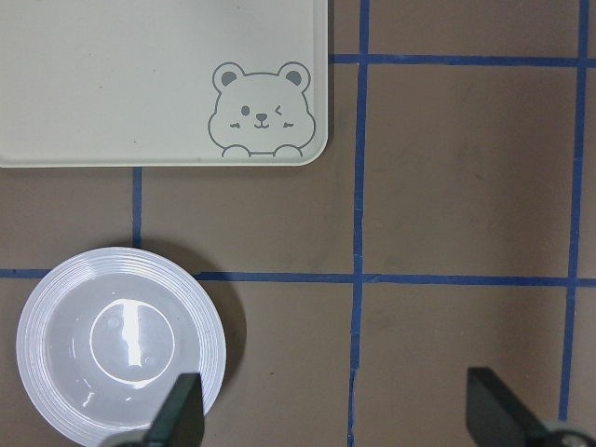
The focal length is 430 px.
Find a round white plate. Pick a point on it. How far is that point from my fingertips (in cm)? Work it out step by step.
Where the fingertips would meet: at (331, 379), depth ≈ 16.0 cm
Round white plate: at (116, 321), depth ≈ 47.7 cm
Forward = object depth - fingertip depth = 47.7 - 16.0 = 31.7 cm
Right of the fingertips ≈ -21.3 cm
Down from the fingertips ≈ 5.1 cm
Straight-line distance = √(forward² + right² + down²) = √(31.7² + (-21.3)² + 5.1²) = 38.5 cm
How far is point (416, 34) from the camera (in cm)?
46.3
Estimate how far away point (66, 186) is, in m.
0.477
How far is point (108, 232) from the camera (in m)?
0.480
